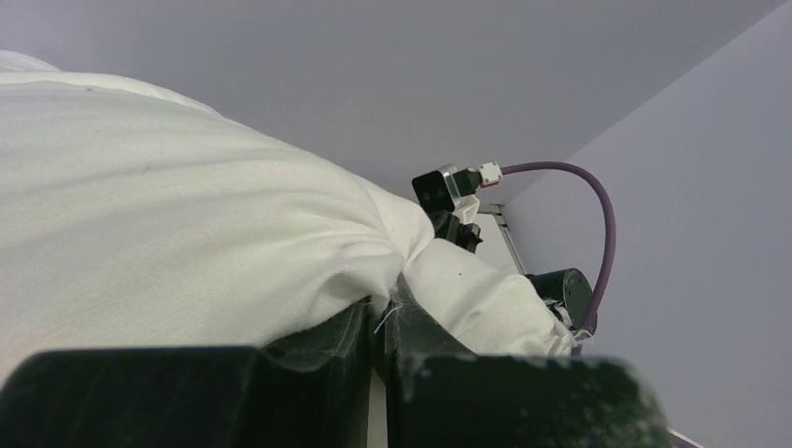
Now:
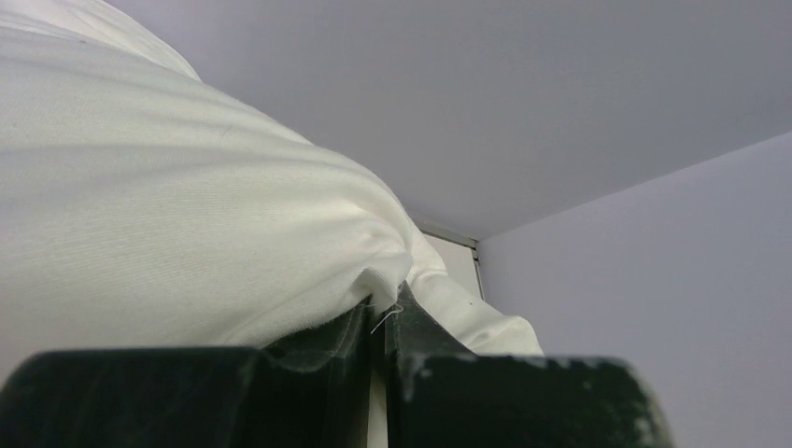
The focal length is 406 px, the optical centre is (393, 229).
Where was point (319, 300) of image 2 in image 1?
moved
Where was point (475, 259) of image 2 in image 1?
[503, 225]
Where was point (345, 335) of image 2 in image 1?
on the gripper
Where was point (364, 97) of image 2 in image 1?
[267, 60]
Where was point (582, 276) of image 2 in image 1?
[630, 213]
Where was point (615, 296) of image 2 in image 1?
[678, 225]
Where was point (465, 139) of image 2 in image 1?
[420, 81]
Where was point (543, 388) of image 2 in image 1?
on the gripper
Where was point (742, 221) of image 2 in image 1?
out of view
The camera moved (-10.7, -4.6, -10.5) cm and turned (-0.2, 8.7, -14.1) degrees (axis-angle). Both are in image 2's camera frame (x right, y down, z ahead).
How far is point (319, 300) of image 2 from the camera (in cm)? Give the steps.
In image 1: it moved, so can't triangulate
Depth by eye: about 10.4 cm
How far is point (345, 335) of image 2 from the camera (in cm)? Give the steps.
In image 1: it moves with the camera, so can't triangulate
Depth by eye: about 8.5 cm
